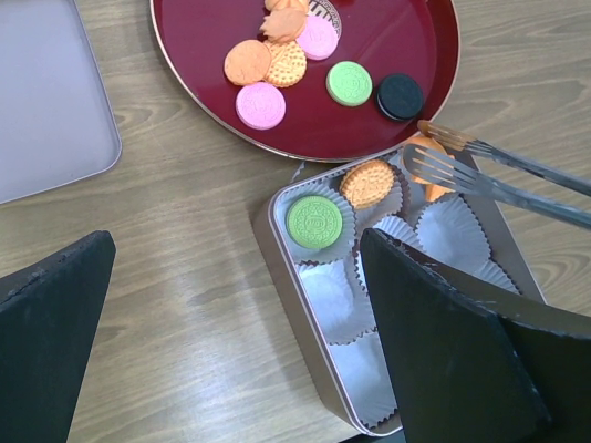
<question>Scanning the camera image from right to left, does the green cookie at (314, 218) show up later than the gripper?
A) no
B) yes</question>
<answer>A) no</answer>
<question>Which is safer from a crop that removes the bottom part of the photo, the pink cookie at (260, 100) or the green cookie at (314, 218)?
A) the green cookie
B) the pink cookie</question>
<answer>B) the pink cookie</answer>
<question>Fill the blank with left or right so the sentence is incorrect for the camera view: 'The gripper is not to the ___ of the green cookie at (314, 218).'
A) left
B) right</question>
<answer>A) left</answer>
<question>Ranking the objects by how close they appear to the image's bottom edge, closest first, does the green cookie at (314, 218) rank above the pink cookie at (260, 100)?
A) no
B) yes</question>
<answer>B) yes</answer>
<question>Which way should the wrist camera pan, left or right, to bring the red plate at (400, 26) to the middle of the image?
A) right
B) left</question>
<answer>A) right</answer>
